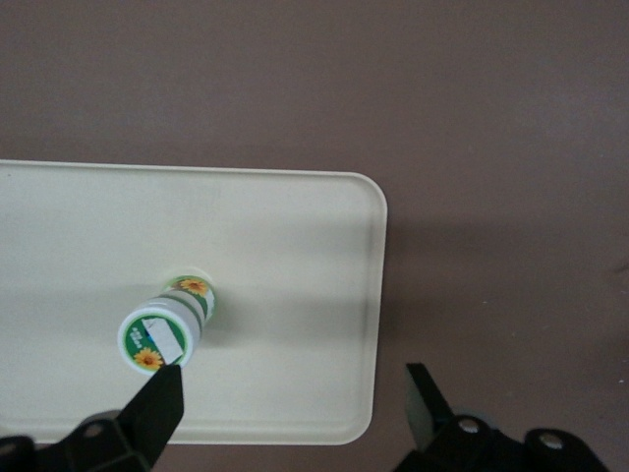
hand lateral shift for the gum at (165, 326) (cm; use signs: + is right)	-10.0
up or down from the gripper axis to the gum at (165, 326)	down
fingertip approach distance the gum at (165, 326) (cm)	10.9
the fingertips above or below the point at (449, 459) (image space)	above
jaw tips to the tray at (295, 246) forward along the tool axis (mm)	196
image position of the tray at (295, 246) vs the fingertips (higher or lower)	higher
